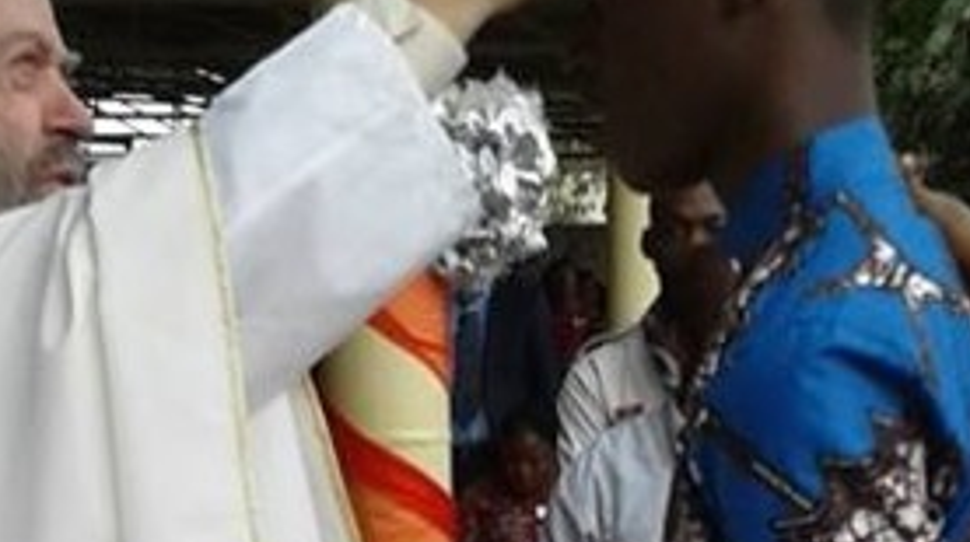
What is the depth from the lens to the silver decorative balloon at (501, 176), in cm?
317.6
